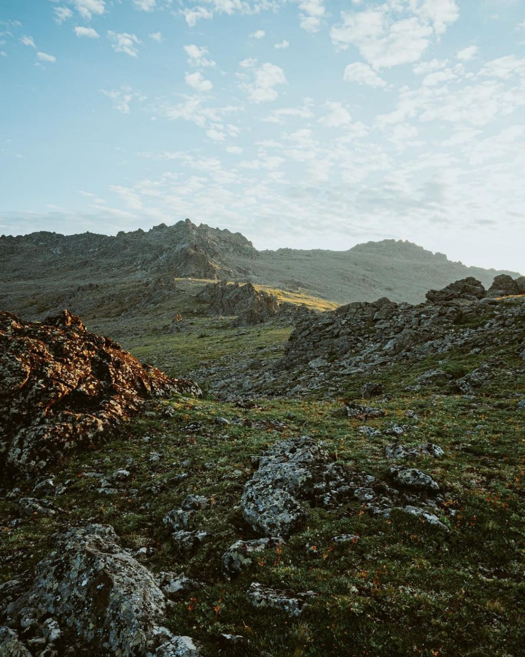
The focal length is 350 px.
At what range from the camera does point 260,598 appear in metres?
8.95

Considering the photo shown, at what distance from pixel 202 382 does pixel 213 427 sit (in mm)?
26034

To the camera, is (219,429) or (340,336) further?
(340,336)

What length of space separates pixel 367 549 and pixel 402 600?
6.13 feet

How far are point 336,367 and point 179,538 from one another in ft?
100

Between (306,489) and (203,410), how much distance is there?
39.4 ft

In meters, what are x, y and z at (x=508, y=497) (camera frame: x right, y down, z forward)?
(8.89, 6.08, 12.52)

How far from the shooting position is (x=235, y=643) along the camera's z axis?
7.81m

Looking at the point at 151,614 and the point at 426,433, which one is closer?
the point at 151,614

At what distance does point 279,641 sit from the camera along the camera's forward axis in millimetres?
7816

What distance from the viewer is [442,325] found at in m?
39.9

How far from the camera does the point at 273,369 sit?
45.3 m

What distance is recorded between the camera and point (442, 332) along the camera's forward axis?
38.5 metres

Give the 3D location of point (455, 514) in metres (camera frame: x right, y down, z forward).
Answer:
(6.63, 6.36, 11.91)

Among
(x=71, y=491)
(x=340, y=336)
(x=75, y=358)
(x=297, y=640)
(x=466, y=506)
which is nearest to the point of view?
(x=297, y=640)

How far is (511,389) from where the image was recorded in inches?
990

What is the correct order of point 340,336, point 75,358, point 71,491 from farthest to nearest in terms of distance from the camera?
1. point 340,336
2. point 75,358
3. point 71,491

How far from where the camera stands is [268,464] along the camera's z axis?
51.0 ft

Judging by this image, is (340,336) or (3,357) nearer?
(3,357)

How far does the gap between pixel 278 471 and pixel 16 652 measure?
916 cm

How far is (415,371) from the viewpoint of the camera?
110ft

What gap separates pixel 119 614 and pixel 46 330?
19259mm

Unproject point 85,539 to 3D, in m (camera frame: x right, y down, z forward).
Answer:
(-5.28, 6.29, 10.37)
